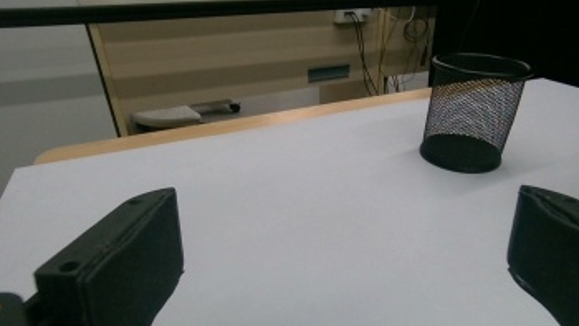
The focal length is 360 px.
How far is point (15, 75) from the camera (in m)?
1.109
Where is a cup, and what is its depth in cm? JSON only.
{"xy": [477, 78], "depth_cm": 31.4}
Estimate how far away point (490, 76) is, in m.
0.309
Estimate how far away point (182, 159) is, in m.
0.380
